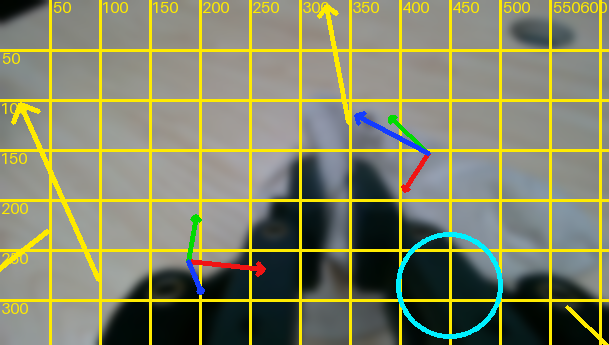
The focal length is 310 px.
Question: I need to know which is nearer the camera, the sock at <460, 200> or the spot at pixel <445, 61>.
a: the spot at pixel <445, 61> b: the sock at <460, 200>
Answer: b

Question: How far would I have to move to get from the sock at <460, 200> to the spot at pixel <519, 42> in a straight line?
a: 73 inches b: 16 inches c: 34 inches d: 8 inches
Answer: d

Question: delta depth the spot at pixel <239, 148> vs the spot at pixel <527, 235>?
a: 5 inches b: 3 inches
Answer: b

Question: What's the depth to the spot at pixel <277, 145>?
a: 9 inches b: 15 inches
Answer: a

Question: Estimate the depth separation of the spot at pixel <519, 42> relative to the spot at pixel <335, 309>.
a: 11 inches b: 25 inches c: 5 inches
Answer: c

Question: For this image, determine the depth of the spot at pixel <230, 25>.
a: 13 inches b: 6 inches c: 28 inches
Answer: a

